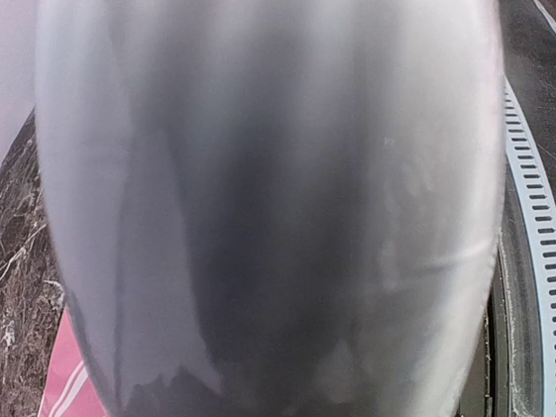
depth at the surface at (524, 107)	288 mm
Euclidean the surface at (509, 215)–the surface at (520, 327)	95 mm
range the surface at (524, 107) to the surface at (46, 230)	596 mm
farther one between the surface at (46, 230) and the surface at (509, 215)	the surface at (46, 230)
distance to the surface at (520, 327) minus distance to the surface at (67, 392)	-47 mm
